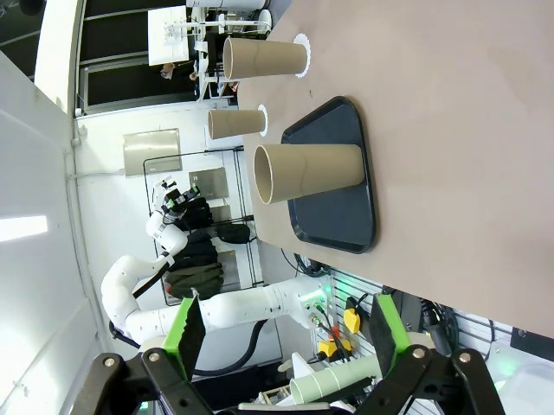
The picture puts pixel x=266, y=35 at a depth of two hundred seventy-nine centimetres.
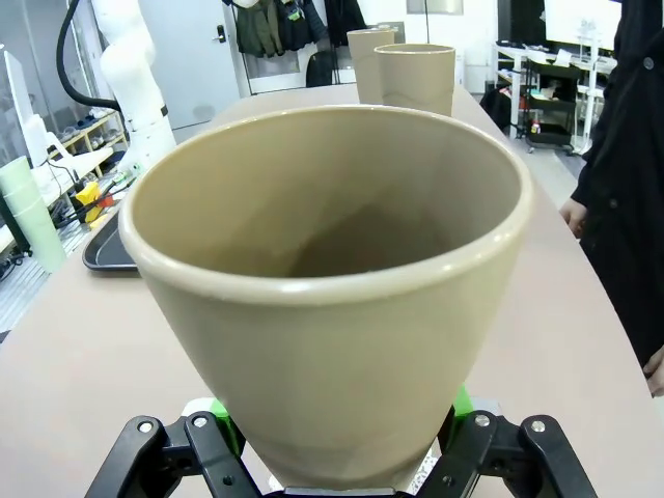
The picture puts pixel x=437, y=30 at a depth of three hundred thirty-three centimetres.
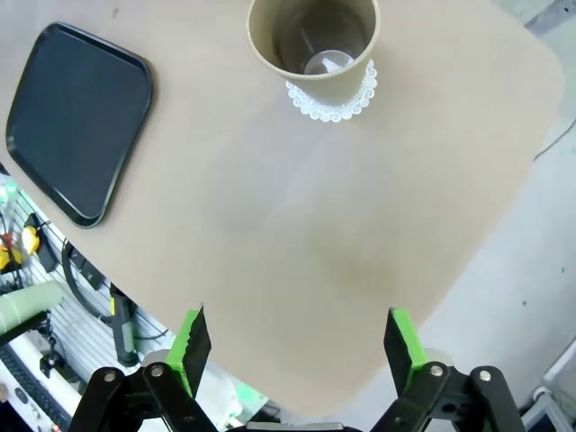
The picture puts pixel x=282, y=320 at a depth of forty centimetres.
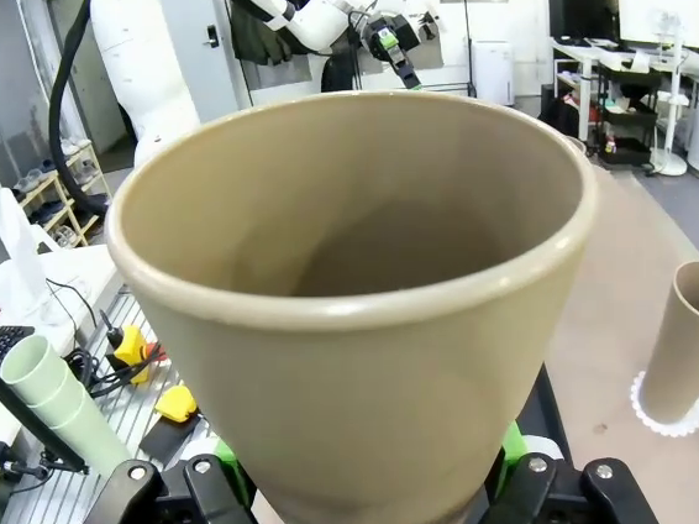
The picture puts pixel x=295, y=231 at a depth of twelve centimetres.
